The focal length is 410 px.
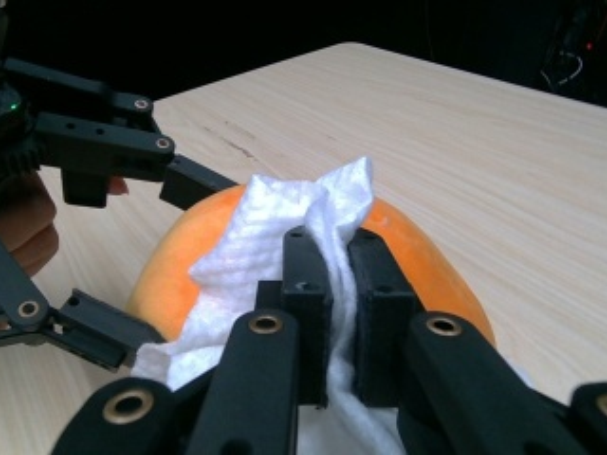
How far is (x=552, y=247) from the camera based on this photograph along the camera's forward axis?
28.8cm

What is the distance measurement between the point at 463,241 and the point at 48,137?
10.13 inches

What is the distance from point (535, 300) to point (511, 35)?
64.52 inches

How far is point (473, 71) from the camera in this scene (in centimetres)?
162.9

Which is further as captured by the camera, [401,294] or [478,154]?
[478,154]

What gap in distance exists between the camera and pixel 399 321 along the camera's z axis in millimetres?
76

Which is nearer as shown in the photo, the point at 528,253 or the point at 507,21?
the point at 528,253

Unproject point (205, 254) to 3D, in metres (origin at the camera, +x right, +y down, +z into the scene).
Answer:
(-0.027, 0.008, 0.115)

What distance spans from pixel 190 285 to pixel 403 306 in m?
0.067

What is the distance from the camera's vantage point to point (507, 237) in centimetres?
29.6

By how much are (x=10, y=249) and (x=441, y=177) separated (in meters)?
0.311

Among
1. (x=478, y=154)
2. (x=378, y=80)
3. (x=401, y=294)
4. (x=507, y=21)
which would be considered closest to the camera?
(x=401, y=294)

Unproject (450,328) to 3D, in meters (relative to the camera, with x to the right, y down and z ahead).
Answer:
(0.025, 0.017, 0.070)

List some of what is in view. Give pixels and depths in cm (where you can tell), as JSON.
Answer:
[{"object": "wipe", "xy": [266, 236], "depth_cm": 10.4}, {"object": "ball", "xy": [441, 272]}]

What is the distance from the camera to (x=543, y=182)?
346 mm

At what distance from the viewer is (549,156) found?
0.379m

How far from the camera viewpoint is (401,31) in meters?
1.378

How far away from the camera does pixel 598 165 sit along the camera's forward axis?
366 millimetres
